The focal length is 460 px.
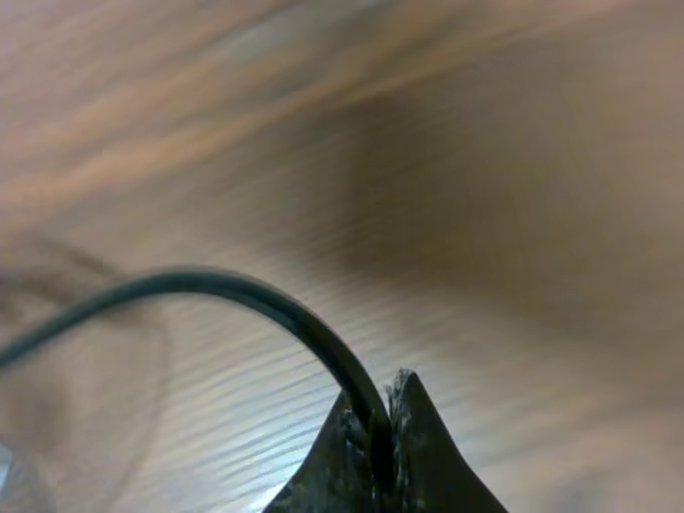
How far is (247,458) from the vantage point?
194 millimetres

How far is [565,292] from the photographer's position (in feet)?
0.620

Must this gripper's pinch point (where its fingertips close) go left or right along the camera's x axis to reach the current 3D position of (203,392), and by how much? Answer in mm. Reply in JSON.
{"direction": "left", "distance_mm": 64}

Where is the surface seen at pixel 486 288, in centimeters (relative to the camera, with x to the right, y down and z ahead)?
(6.1, 1.4, 19.2)

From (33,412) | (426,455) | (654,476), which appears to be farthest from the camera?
(33,412)

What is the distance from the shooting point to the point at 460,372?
0.623 feet

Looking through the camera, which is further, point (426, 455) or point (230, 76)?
point (230, 76)

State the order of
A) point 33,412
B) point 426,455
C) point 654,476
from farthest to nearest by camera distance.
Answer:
point 33,412 → point 654,476 → point 426,455

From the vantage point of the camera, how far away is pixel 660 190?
189 mm

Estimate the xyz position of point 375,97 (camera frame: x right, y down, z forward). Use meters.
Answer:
(0.015, -0.070, 0.203)

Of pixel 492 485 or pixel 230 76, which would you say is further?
pixel 230 76

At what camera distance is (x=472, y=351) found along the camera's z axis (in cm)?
19.0

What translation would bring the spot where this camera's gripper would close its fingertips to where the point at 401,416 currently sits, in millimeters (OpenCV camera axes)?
(4, -7, -17)

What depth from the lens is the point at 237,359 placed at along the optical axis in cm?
19.8

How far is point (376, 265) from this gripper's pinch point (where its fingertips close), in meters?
0.107

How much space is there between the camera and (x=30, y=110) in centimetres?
21.4

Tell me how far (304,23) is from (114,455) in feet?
0.668

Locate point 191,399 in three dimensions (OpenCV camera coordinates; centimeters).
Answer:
(-6.2, 6.0, 19.8)

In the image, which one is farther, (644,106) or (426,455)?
(644,106)

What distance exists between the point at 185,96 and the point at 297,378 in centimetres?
13.3

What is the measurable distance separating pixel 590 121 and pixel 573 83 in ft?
0.062

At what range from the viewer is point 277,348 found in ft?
0.646

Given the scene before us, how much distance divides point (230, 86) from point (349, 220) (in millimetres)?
81

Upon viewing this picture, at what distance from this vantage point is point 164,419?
0.198 meters

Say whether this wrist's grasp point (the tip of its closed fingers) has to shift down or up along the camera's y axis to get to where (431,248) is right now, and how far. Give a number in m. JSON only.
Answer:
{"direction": "up", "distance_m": 0.038}

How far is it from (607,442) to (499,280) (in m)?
0.080

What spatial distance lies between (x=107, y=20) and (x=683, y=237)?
0.272m
